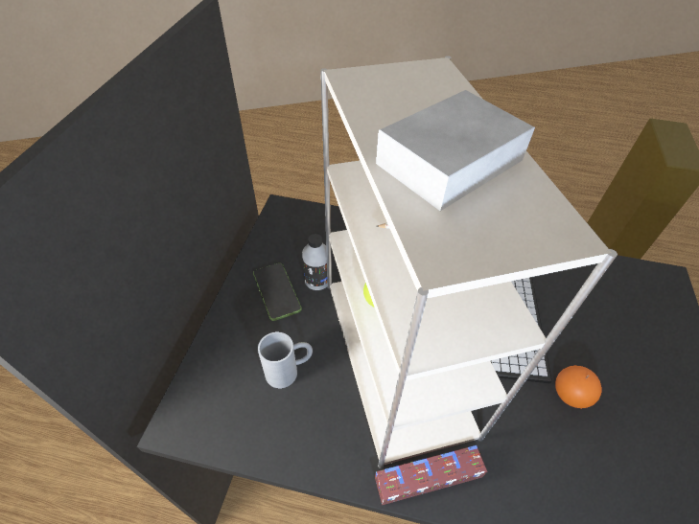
Query: distance from the phone at x=276, y=291 to the mug at x=277, y=352, in cm?
Result: ~17.8 cm
Query: Under 100 cm from the camera, the box at x=453, y=148? Answer yes or no.
Result: Yes
Query: need distance the box at x=453, y=148 to the bottle at x=314, y=262
Use cm.
Result: ~56.2 cm
Query: Which one is deeper in the image, the bottle at x=314, y=262 or point x=454, y=413?
Result: The bottle at x=314, y=262
Query: How far does the mug at x=277, y=352 lie from the point of view of this shot, in cm?
Result: ~90.9 cm
Query: farther from camera: point x=480, y=319 than the phone at x=276, y=291? Answer yes or no.
Result: No
Query: Distance between point x=528, y=291 and point x=329, y=259 please
Use cm.
Result: ~47.7 cm
